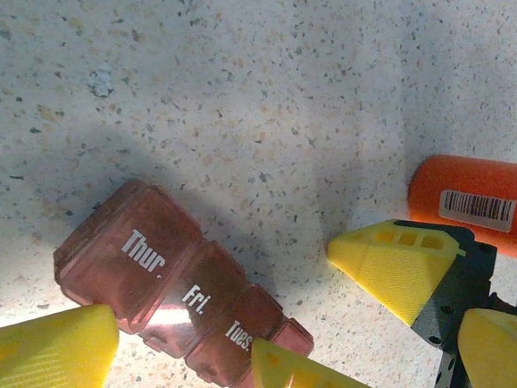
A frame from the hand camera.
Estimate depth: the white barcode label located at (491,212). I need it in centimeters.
18.3 centimeters

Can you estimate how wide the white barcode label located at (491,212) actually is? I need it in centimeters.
1.6 centimeters

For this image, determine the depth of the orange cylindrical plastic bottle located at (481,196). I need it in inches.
7.4 inches

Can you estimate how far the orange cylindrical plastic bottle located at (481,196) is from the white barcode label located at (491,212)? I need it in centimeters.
1.0 centimeters

